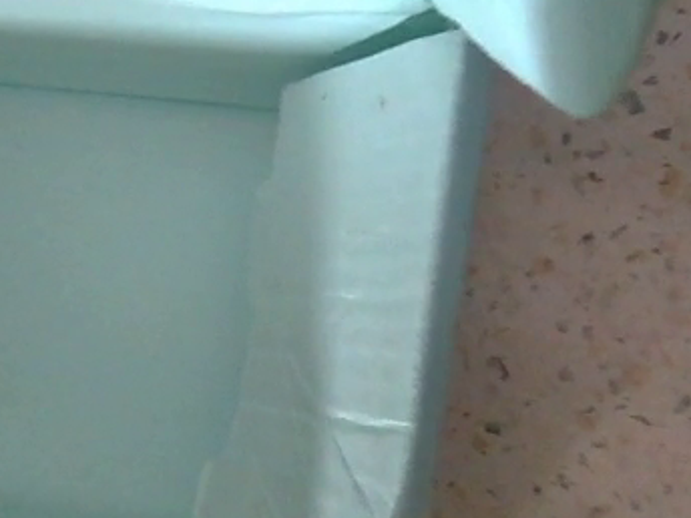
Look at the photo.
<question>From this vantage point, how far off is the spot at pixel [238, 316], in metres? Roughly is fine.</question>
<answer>0.15 m</answer>
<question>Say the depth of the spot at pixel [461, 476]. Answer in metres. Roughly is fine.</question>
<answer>0.13 m</answer>
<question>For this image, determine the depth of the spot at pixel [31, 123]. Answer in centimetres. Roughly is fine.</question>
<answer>16 cm</answer>
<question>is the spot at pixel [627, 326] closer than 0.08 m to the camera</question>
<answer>nope</answer>
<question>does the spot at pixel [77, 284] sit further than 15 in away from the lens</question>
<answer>nope</answer>
